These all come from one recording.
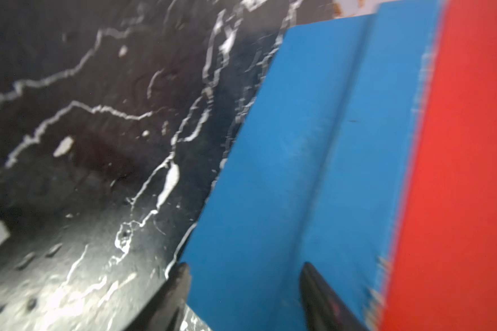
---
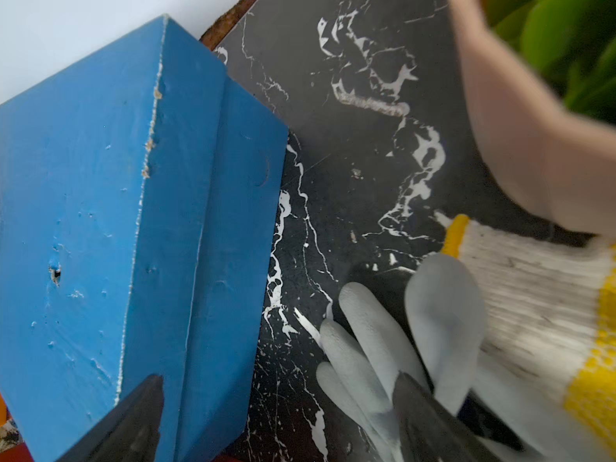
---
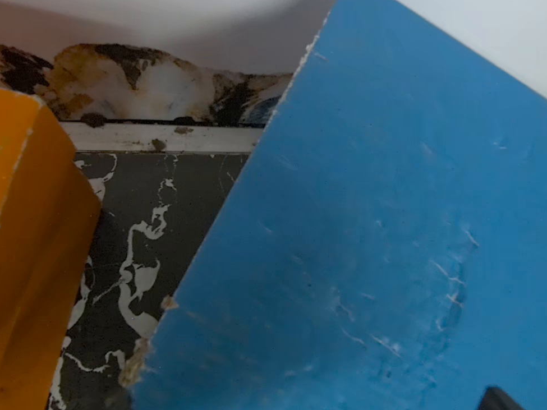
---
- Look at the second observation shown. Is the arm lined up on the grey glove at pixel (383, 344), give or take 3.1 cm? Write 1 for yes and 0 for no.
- 0
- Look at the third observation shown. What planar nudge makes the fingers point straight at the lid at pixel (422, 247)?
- Correction is 4.5 cm to the right and 0.3 cm up.
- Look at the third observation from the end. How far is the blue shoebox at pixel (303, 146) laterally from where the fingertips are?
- 3.9 cm to the right or so.
